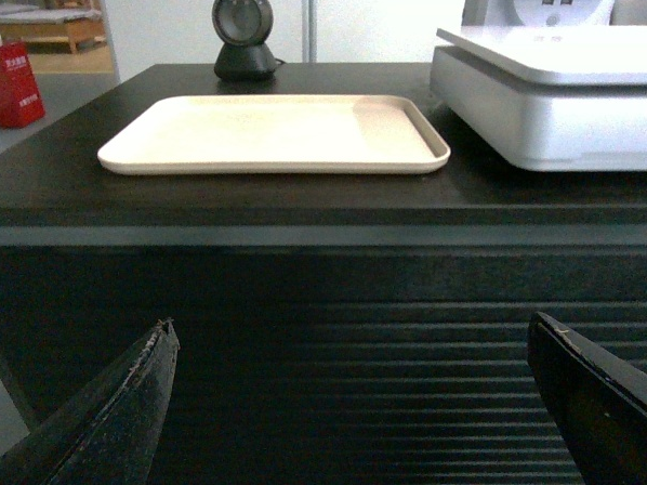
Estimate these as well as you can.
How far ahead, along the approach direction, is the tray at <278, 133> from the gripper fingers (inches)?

About 14.8 inches.

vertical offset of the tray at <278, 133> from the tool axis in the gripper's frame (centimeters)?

Go 7.2 centimeters down.

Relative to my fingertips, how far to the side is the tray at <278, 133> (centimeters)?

From here, 3.9 centimeters left.

